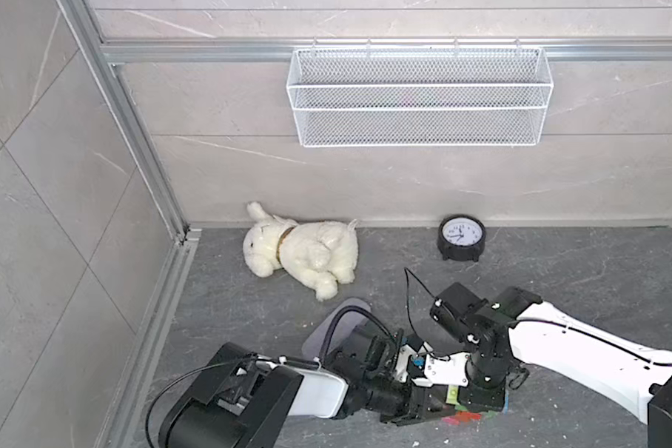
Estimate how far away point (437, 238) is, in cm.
117.6
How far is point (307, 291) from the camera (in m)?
1.097
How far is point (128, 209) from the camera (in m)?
1.041
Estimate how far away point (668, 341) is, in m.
1.034
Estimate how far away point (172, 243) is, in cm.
127.0
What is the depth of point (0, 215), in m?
0.743
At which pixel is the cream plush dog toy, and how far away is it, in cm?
(318, 255), 103.0 cm
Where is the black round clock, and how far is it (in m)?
(460, 237), 1.178 m
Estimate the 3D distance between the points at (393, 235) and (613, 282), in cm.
48.4
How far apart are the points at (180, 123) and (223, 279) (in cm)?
32.5
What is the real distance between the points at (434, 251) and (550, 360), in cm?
60.9
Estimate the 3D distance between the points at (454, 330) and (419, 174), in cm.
51.3
